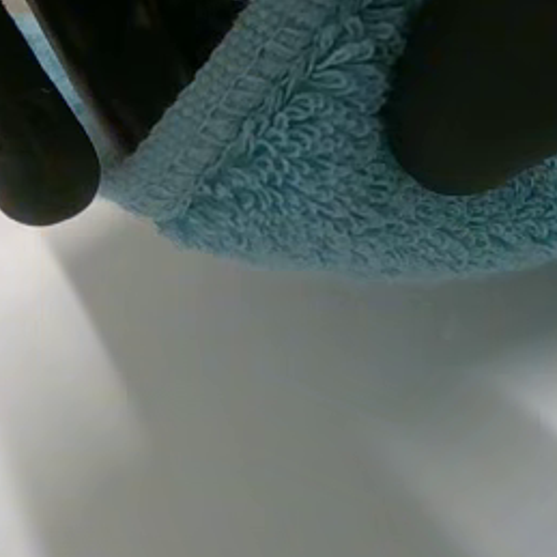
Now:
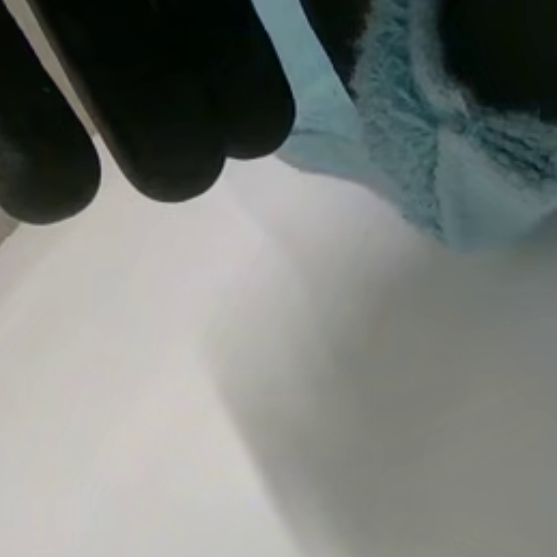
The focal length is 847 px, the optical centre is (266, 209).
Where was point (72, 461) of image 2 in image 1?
out of view
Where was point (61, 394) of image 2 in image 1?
out of view
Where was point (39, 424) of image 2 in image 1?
out of view
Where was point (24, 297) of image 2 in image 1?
out of view
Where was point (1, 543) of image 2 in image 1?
out of view
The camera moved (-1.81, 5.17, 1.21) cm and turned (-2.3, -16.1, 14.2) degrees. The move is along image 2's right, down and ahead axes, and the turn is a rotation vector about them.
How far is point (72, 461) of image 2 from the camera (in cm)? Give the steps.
In image 1: out of view, so can't triangulate
Depth by eye ≈ 28.3 cm
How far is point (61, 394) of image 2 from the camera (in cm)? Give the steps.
In image 1: out of view, so can't triangulate
Depth by eye ≈ 32.9 cm
